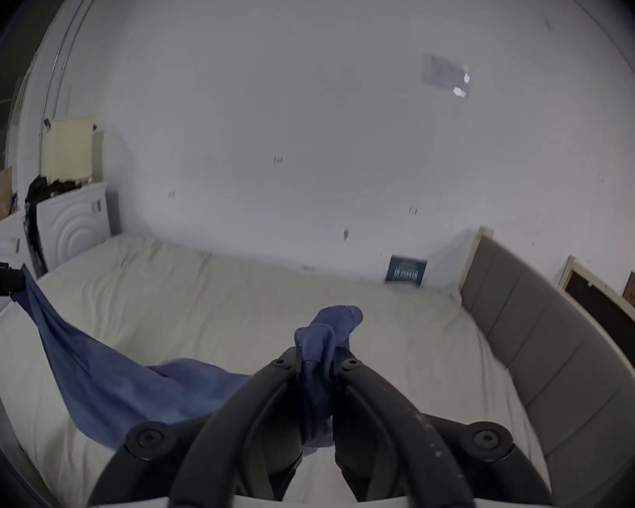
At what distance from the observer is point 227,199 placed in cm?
99.9

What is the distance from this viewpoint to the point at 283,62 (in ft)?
2.356

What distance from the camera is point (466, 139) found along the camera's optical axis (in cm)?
70.7

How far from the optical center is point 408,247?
36.45 inches

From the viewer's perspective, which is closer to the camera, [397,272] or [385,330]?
[385,330]

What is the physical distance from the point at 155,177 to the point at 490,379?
1743 mm

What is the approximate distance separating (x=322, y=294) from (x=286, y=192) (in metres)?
0.464

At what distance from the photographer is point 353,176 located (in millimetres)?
866

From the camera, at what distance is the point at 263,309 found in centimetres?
69.2

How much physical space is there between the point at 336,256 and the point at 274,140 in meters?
0.590

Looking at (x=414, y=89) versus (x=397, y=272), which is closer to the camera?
(x=414, y=89)

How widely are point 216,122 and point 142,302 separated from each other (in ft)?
2.778

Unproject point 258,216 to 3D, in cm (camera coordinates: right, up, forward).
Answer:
(-27.8, 17.7, 100.2)

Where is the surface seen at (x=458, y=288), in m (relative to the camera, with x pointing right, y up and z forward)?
(0.632, -0.157, 0.856)

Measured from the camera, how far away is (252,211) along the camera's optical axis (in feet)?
3.279

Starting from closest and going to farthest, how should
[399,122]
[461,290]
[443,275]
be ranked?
[399,122]
[461,290]
[443,275]

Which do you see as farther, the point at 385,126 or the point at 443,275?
the point at 443,275

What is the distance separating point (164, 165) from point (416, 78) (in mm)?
1336

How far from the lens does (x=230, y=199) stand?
39.21 inches

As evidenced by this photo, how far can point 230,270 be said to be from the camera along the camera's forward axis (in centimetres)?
88.9

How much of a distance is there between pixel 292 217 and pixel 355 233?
0.938ft

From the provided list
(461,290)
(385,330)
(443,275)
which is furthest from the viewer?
(443,275)

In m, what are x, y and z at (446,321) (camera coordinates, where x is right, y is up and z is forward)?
(0.462, -0.245, 0.683)
